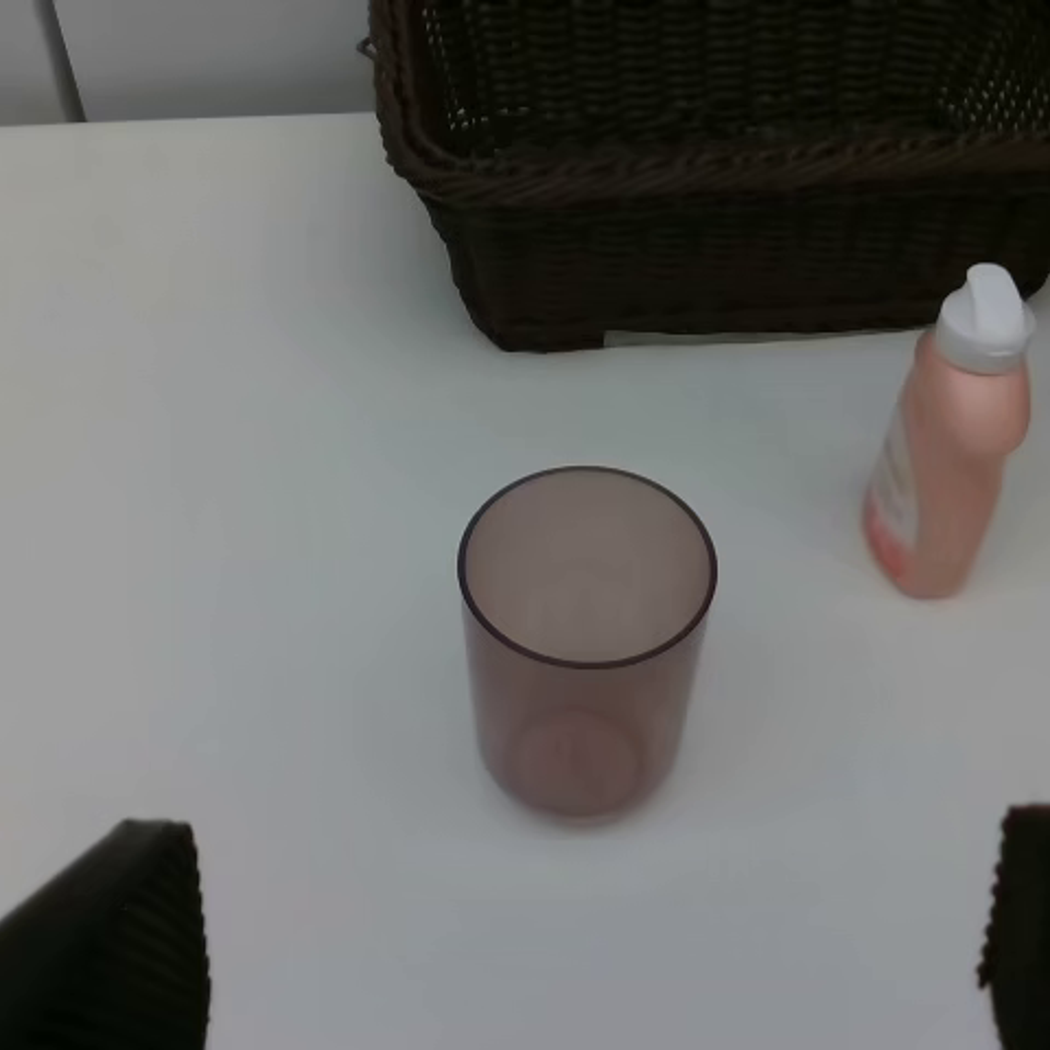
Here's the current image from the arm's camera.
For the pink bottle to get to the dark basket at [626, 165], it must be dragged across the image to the left.
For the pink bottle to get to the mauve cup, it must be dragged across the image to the left.
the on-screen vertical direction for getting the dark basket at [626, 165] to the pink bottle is down
